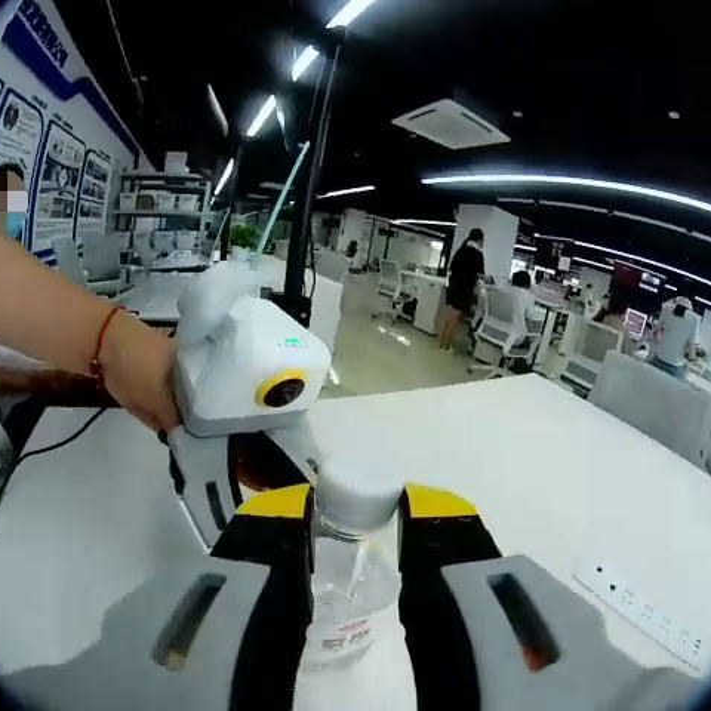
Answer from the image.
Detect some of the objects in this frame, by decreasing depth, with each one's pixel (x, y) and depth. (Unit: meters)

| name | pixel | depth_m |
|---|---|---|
| white office chair | [391, 283] | 4.691 |
| white office chair | [489, 338] | 2.783 |
| white office chair | [516, 348] | 2.659 |
| white office chair | [594, 341] | 1.876 |

